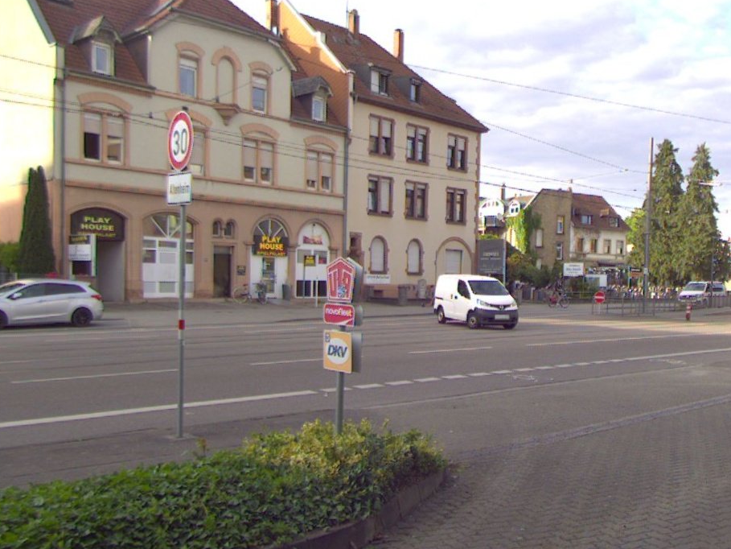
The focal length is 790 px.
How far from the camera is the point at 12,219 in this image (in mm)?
36753

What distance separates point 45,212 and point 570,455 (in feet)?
100

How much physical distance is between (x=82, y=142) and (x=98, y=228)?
656cm

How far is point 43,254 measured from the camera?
33524 millimetres

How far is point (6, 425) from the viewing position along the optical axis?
30.8 feet

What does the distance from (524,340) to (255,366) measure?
28.8 feet

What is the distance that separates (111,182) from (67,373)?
78.1ft

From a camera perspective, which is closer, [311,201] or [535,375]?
[535,375]

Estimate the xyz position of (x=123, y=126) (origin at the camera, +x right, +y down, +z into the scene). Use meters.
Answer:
(-10.48, -6.18, 36.34)

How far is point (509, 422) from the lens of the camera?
966 centimetres

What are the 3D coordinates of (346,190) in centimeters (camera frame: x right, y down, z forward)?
(-97, -452, 4545)

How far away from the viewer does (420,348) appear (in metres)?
18.3

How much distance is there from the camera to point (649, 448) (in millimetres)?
7854

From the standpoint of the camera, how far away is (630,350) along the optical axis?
19.2m

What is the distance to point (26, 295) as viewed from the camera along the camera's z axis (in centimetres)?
2588

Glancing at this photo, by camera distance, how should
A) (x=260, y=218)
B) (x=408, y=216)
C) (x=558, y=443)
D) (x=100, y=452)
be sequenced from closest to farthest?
(x=100, y=452) → (x=558, y=443) → (x=260, y=218) → (x=408, y=216)

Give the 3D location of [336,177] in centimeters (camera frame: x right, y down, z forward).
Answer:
(-149, -518, 4492)

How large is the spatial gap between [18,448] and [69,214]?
29.0 meters

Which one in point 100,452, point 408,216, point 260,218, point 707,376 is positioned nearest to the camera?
point 100,452

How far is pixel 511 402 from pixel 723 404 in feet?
9.82

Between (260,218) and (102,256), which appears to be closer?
(102,256)

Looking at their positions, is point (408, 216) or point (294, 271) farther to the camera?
point (408, 216)

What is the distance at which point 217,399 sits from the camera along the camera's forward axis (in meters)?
11.4
